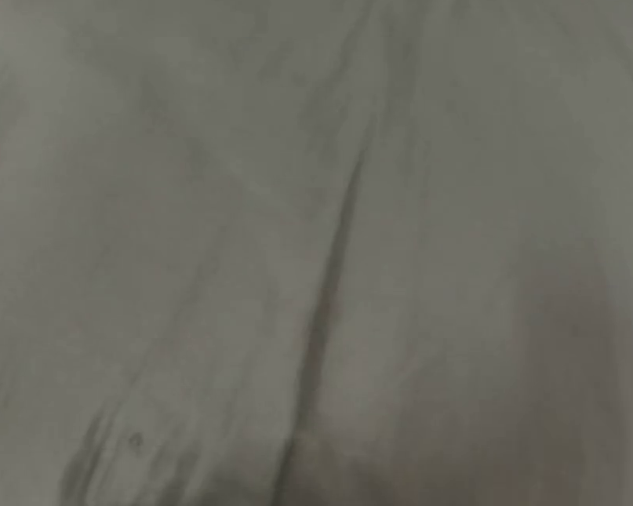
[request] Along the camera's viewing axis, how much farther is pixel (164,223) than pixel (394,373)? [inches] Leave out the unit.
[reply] 0.9
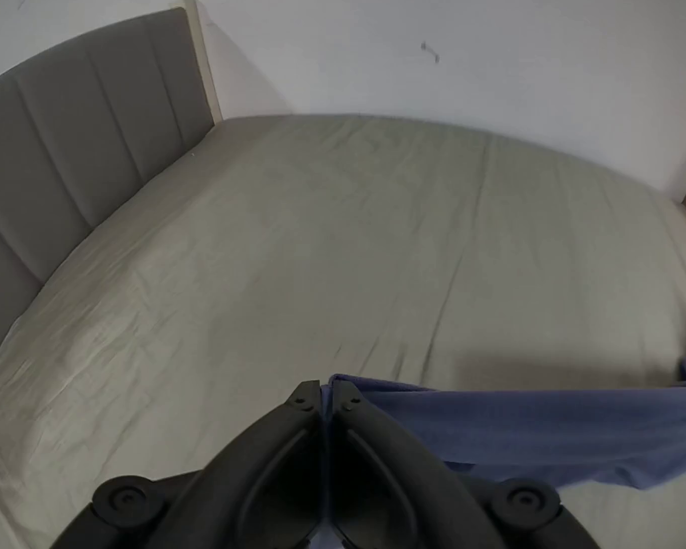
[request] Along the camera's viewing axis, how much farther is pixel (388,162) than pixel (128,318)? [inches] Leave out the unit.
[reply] 7.5
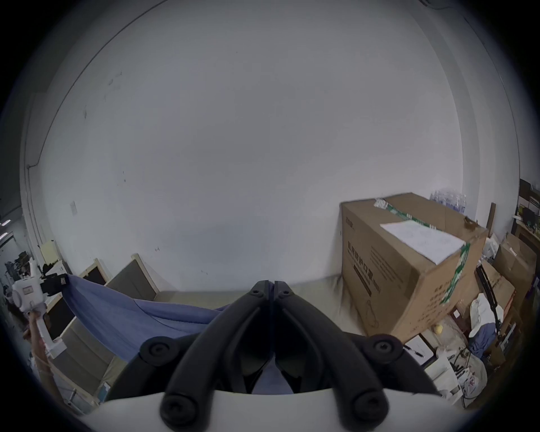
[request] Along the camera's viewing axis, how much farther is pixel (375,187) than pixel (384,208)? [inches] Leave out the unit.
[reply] 5.5
